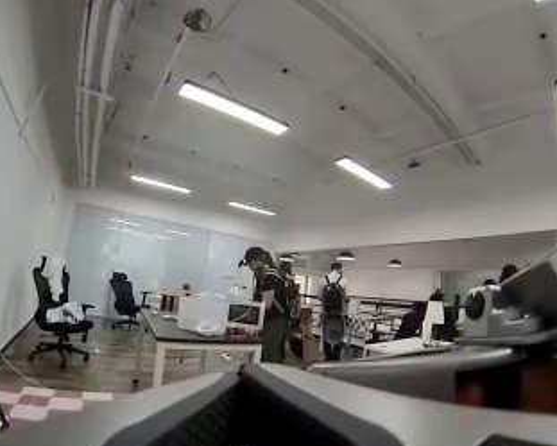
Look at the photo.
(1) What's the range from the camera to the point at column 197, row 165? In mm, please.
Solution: About 5162 millimetres.
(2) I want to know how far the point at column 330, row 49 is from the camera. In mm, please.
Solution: Depth: 2454 millimetres.
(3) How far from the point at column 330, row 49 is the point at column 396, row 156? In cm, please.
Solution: Somewhere around 229.0 centimetres.
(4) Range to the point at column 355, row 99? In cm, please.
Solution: Maybe 313.2 centimetres.
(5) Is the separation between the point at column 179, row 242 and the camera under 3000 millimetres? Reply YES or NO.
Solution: NO
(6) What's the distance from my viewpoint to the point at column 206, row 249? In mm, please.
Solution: Somewhere near 5032 millimetres.
